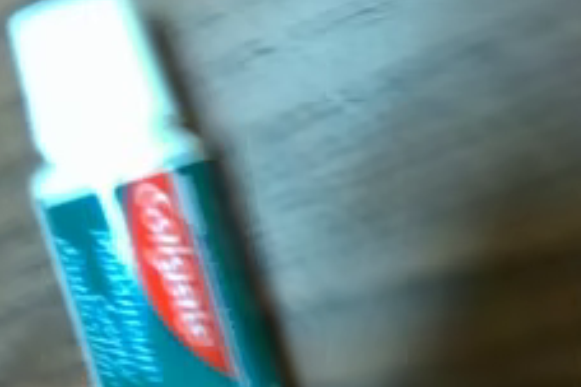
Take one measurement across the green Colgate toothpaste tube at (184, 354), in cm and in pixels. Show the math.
Actual size ≈ 2.2 cm
Edges: (95, 384), (267, 327)
Size in the image = √((267 − 95)² + (384 − 327)²) = 181 px
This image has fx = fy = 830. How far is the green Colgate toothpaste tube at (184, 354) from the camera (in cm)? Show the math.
Distance from the camera = focal length × actual size ÷ size in the image = 830 × 2.2 ÷ 181 = 10.1 cm
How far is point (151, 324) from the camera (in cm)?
9.8
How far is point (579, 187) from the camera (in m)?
0.105
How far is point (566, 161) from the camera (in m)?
0.105
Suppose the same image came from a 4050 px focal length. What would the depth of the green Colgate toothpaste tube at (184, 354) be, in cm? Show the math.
Distance from the camera = focal length × actual size ÷ size in the image = 4050 × 2.2 ÷ 181 = 49.2 cm
